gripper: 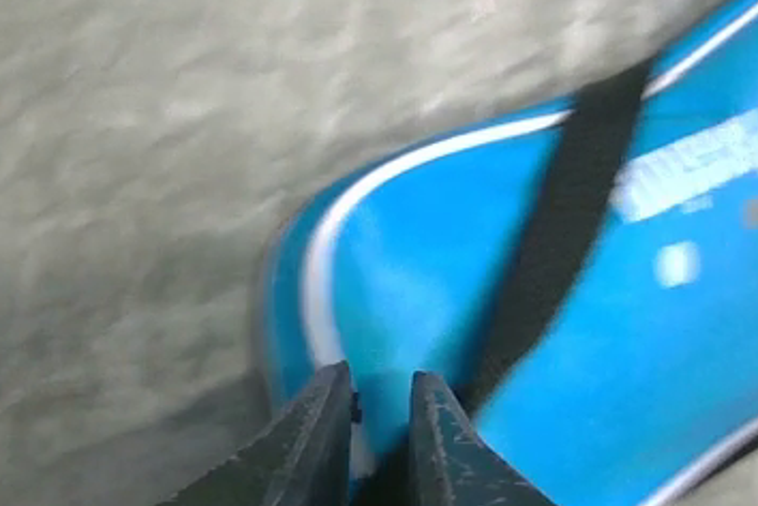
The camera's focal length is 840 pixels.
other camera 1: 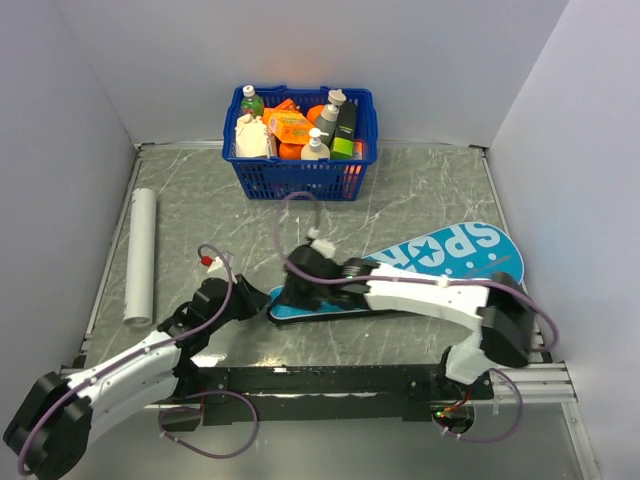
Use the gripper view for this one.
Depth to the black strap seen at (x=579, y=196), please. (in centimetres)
19.2
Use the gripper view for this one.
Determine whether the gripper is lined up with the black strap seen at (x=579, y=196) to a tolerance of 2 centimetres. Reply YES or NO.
NO
